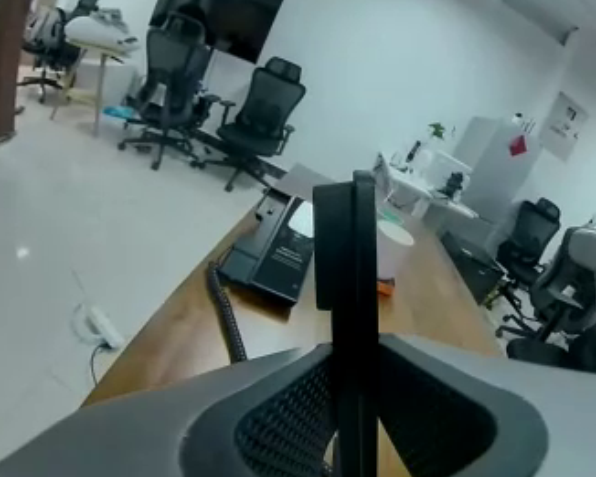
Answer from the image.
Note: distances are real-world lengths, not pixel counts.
Straight-line distance, the spot at (556,178) to the spot at (370,147)?
Answer: 6.2 feet.
The spot at (287,311) is it farther from camera than the spot at (556,178)? Reply YES or NO.
Answer: NO.
From the spot at (287,311), how far is the spot at (457,39)?
Answer: 8.9 feet.
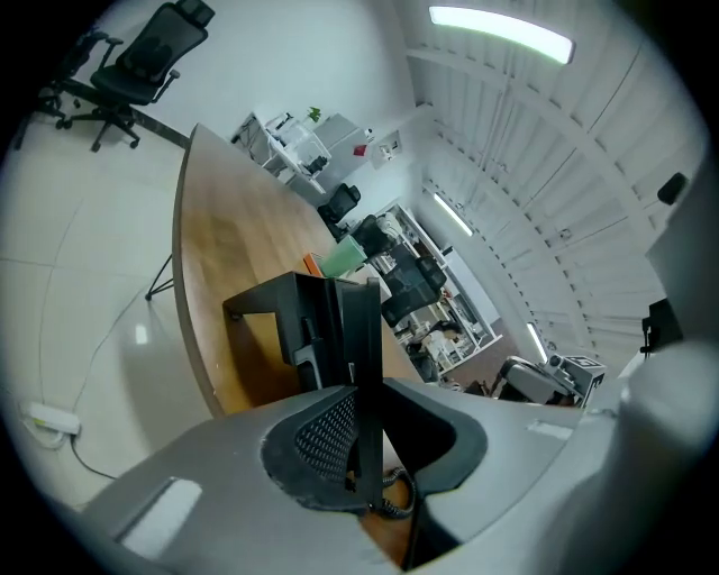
Straight-line distance, the spot at (375,164) to the spot at (484,229)?
Answer: 7.3 feet.
The spot at (375,164) is it farther from camera than the spot at (371,418)? Reply YES or NO.
Answer: YES.
From the spot at (371,418), how far is the spot at (214,243)?
Answer: 0.8 feet.
